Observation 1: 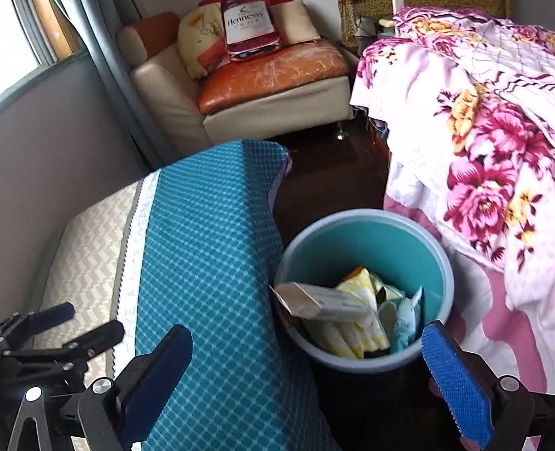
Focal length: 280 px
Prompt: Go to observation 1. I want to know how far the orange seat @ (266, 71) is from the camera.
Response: 1.062 metres

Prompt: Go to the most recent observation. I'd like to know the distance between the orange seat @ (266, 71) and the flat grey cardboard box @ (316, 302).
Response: 1.060 metres

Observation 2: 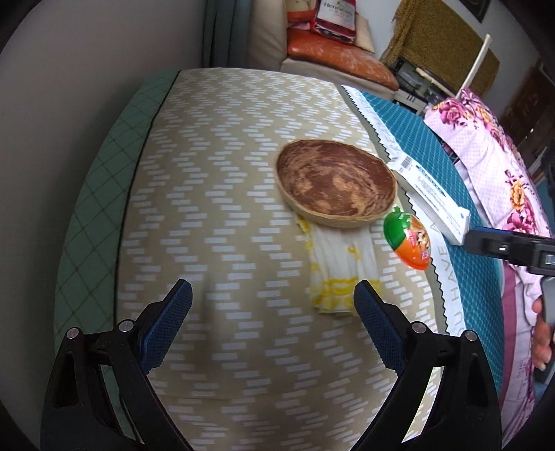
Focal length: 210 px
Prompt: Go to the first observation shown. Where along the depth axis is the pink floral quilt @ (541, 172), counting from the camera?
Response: 0.207 metres

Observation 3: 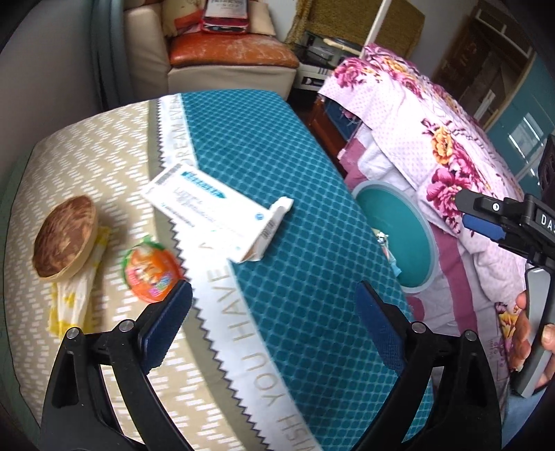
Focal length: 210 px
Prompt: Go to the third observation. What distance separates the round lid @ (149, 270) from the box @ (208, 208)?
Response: 0.078 metres

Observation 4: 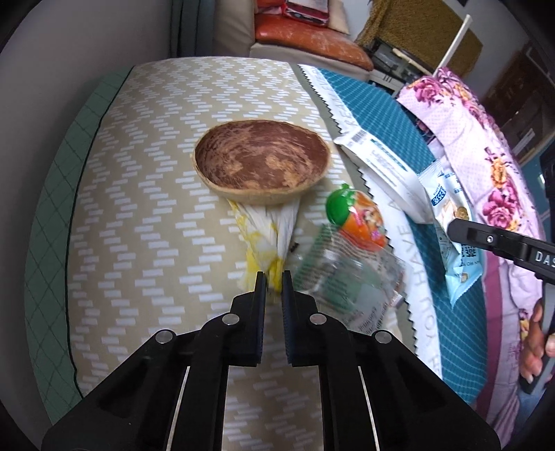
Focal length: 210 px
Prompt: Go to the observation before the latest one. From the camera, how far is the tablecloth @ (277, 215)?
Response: 0.199 metres

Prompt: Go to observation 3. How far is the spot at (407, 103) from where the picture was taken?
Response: 0.427 metres

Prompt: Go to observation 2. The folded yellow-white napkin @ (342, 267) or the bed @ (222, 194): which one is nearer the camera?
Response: The folded yellow-white napkin

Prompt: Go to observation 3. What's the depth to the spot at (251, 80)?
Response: 0.858 metres

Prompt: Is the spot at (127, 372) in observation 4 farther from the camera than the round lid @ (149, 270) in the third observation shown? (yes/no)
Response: No

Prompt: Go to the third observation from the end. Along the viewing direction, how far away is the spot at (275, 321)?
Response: 0.135 metres

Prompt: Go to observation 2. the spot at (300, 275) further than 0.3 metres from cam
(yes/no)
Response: No

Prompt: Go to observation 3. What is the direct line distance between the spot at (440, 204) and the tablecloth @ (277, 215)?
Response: 0.399 metres

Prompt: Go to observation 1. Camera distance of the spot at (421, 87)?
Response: 0.410 metres

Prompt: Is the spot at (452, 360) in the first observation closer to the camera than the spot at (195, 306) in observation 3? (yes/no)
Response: Yes

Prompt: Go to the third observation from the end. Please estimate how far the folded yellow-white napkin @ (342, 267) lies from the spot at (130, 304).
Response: 0.153 metres

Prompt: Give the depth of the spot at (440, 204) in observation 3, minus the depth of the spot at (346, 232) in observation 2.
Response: 0.201 metres

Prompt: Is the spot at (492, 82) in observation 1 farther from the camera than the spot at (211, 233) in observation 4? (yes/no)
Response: Yes

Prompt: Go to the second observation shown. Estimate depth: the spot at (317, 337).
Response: 0.133 metres

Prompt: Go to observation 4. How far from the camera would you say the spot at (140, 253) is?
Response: 0.136 metres

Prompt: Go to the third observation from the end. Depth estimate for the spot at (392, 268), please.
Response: 0.170 metres

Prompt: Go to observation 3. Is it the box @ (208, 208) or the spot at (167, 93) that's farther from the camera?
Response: The spot at (167, 93)

